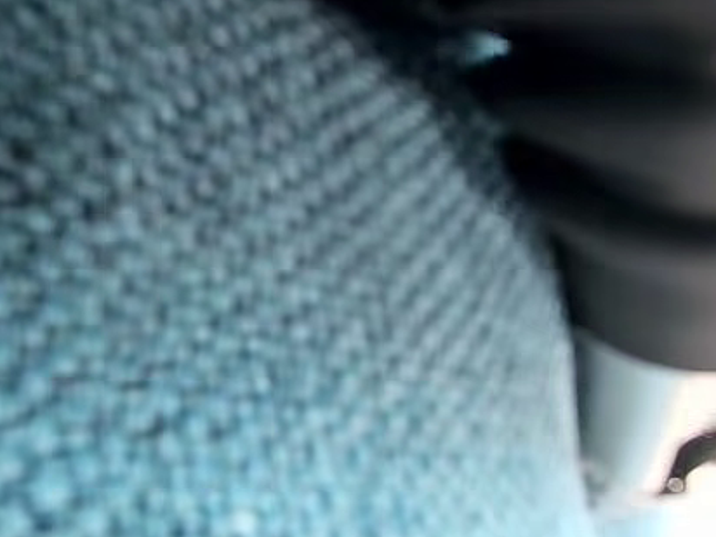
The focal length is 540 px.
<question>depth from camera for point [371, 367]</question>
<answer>73 mm</answer>
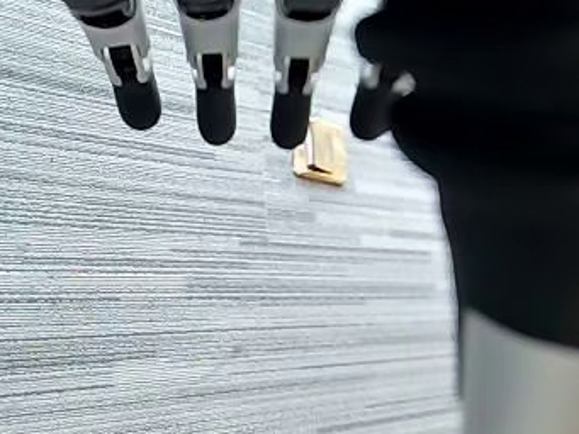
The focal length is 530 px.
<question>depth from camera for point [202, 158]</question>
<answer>781 mm</answer>
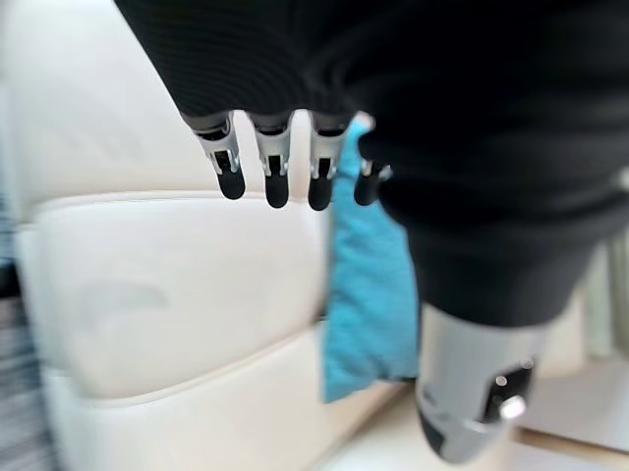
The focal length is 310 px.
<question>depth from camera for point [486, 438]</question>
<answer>71 mm</answer>
